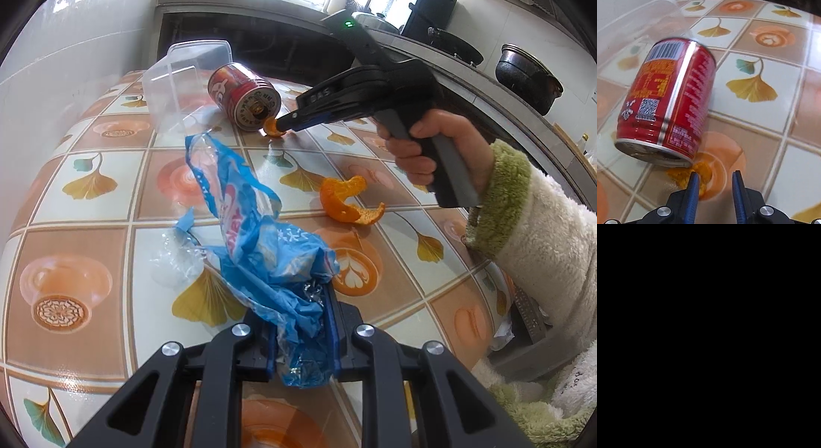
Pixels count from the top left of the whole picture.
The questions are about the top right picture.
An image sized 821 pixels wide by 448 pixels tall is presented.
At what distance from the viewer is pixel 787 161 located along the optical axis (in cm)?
12.4

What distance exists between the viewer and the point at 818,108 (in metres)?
0.145

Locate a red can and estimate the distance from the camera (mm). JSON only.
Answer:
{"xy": [669, 101], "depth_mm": 105}

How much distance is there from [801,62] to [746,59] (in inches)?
2.62

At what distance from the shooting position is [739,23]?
263mm

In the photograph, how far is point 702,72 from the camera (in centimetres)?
12.7

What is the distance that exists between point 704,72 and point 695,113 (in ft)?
0.109

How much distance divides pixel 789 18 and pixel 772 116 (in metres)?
0.212

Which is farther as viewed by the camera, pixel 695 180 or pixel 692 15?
pixel 692 15

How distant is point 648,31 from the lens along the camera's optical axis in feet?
1.028

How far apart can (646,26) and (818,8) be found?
114.3 cm

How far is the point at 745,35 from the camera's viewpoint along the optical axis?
23.5 cm

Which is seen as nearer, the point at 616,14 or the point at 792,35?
the point at 792,35

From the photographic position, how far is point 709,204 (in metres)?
0.117

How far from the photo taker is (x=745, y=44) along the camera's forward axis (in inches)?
8.75

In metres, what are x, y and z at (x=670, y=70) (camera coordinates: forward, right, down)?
(0.115, -0.026, -0.028)

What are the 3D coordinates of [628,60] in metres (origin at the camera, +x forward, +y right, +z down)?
(0.259, -0.128, -0.086)

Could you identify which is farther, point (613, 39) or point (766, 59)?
point (613, 39)
